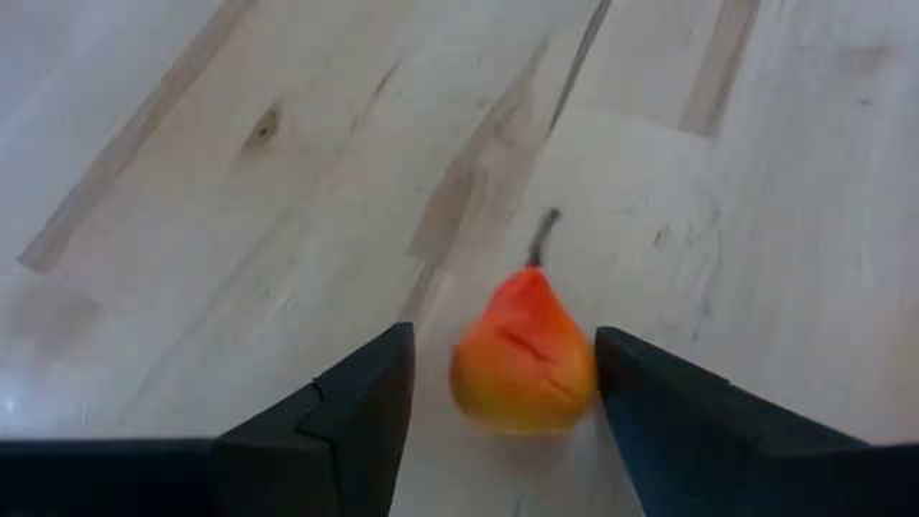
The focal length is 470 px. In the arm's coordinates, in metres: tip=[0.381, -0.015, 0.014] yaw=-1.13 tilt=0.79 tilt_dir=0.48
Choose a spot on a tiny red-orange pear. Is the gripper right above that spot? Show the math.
Tiny red-orange pear: at (521, 365)
Where the gripper would land: (506, 344)
Offset right in the picture ≈ 0.003 m
Offset up in the picture ≈ -0.008 m
Picture right, in the arm's axes = (cos(yaw), sin(yaw)) = (cos(-1.13), sin(-1.13)) = (0.427, -0.904)
Picture up, in the arm's axes = (-sin(yaw), cos(yaw)) = (0.904, 0.427)
Move = offset right · picture right + offset up · picture up = 0.003 · (0.427, -0.904) + (-0.008) · (0.904, 0.427) = (-0.006, -0.006) m
Target = tip + move = (0.381, -0.015) + (-0.006, -0.006) = (0.375, -0.021) m
Length of the move = √((-0.006)² + (-0.006)²) = 0.008 m
Lined up (within 0.02 m)? 0.008 < 0.02, so yes
